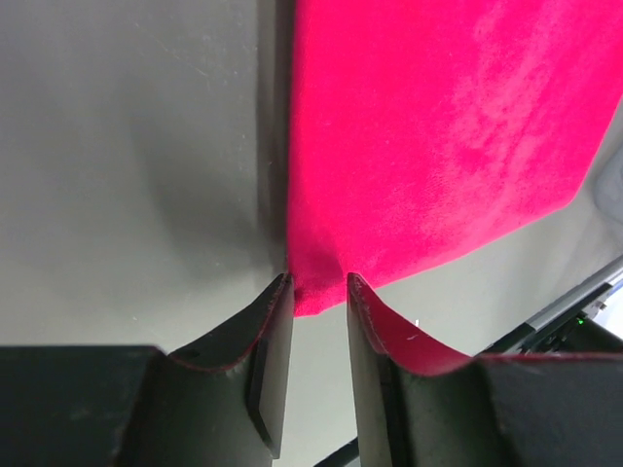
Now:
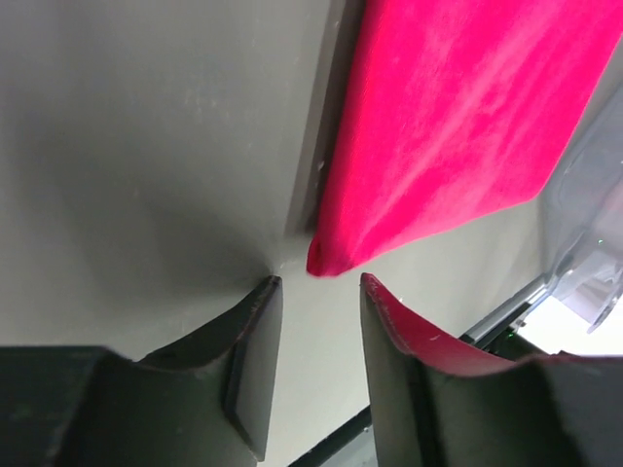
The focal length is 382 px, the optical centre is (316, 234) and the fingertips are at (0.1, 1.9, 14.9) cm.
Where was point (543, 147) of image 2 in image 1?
[569, 154]
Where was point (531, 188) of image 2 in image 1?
[562, 195]
